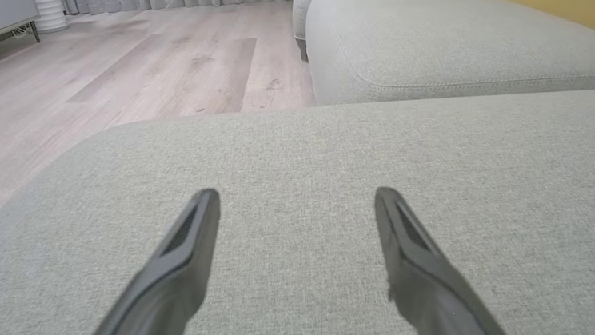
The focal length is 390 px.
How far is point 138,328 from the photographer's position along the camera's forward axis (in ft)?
0.21

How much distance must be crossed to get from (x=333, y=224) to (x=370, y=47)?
0.56 meters

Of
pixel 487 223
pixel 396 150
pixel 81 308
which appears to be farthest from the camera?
pixel 396 150

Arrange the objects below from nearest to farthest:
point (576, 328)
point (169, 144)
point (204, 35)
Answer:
point (576, 328) < point (169, 144) < point (204, 35)

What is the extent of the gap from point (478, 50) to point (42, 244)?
66.3cm

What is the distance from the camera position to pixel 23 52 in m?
2.33

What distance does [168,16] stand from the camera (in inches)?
121.92

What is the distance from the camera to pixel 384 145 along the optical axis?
33.7cm

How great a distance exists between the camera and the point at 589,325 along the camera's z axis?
182 mm

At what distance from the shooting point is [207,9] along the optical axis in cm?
327.7

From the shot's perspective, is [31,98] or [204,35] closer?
[31,98]

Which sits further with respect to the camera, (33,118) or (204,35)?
(204,35)

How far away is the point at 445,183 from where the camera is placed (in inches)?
11.09

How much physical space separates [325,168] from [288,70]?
150.9 centimetres

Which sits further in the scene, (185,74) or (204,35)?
(204,35)

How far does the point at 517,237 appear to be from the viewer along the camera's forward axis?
0.759ft

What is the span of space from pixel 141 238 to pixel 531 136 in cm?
32.3

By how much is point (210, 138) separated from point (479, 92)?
17.19 inches

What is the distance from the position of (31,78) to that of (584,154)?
2211 millimetres

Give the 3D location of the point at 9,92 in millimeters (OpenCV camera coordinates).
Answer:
(-1285, -336, 1710)

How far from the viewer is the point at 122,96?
1.57 metres

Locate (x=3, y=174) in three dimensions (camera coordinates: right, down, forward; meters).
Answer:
(-0.832, 0.020, 1.084)

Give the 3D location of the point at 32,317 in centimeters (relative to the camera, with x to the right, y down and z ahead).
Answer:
(-14.9, 8.4, 21.4)
